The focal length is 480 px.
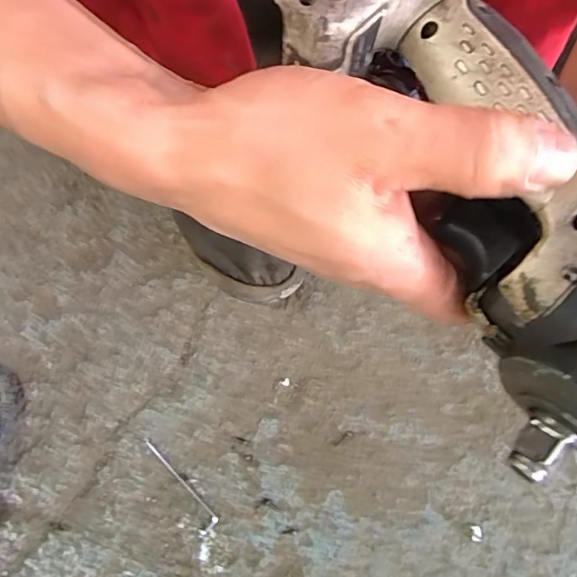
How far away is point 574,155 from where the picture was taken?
0.474ft

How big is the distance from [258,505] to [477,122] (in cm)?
34.3

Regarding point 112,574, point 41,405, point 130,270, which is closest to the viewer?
point 112,574

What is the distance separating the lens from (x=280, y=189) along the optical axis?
0.149 metres

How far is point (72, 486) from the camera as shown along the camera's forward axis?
0.393 m

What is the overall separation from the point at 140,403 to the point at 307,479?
0.157 m

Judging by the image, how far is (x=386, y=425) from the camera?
0.405 meters

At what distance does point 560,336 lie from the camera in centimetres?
15.3

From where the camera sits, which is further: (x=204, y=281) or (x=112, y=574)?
(x=204, y=281)

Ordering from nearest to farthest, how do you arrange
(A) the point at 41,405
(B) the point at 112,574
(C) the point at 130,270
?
(B) the point at 112,574 < (A) the point at 41,405 < (C) the point at 130,270

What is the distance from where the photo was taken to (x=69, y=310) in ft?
1.454

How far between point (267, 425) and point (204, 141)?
0.994 feet

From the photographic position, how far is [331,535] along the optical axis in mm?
377

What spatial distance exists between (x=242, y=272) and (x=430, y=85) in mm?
252

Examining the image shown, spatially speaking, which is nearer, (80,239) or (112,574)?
(112,574)

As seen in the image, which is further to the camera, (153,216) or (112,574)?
(153,216)

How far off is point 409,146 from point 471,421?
32.6 cm

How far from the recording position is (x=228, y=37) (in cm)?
25.7

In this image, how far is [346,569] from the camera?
0.369 m

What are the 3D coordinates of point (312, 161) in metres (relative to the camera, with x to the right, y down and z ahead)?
(0.007, -0.038, 0.144)

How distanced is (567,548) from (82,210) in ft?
1.702

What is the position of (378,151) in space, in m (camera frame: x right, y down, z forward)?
(0.026, -0.040, 0.140)

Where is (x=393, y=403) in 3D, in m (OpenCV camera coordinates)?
(0.090, 0.098, 0.410)
